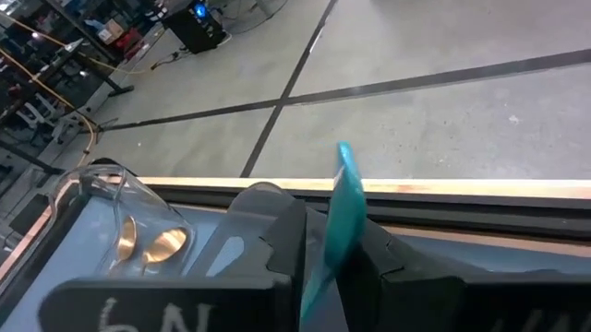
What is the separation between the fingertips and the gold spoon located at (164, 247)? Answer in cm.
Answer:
approx 27.9 cm
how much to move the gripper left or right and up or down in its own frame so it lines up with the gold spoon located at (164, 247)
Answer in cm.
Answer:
left: 15.3 cm, then down: 14.8 cm
